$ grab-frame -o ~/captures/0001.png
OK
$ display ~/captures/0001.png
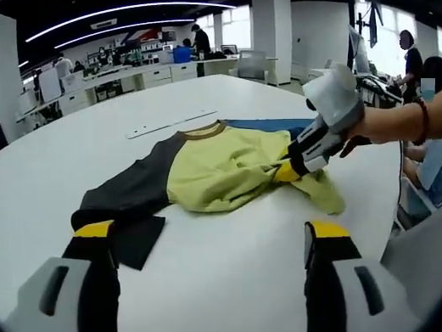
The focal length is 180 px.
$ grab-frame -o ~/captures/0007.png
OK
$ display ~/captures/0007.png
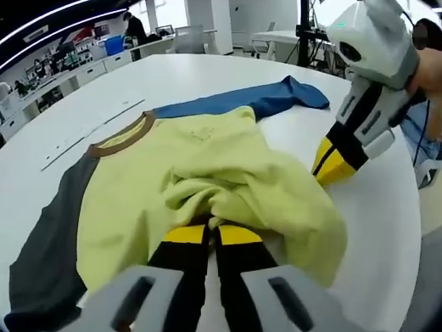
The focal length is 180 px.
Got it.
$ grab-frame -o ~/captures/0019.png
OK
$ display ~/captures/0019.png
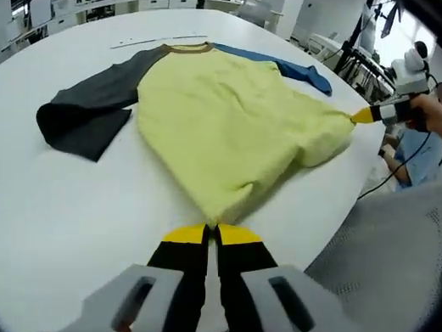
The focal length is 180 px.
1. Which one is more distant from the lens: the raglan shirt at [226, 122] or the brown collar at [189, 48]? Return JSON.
{"value": "brown collar"}
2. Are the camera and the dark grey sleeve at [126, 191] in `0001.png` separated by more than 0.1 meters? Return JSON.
{"value": true}
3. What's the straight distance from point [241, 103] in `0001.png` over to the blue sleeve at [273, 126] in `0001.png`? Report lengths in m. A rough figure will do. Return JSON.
{"value_m": 0.22}
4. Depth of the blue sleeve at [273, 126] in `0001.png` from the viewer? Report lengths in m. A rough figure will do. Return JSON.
{"value_m": 0.46}
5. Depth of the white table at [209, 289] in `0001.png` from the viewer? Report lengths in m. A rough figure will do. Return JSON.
{"value_m": 0.17}
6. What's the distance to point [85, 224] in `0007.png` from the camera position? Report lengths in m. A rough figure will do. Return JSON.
{"value_m": 0.15}
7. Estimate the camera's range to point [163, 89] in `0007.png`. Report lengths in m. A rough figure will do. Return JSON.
{"value_m": 0.41}
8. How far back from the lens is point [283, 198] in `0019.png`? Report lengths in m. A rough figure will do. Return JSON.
{"value_m": 0.19}
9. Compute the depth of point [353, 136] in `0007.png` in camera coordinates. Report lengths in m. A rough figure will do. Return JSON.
{"value_m": 0.14}
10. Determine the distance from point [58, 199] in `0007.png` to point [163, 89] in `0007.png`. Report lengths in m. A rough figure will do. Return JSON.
{"value_m": 0.35}
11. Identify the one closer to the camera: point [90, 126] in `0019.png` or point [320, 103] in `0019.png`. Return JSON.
{"value": "point [90, 126] in `0019.png`"}
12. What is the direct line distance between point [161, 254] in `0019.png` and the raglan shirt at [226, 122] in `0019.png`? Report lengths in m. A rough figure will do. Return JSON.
{"value_m": 0.19}
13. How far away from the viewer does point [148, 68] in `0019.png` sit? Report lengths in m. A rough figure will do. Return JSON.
{"value_m": 0.28}
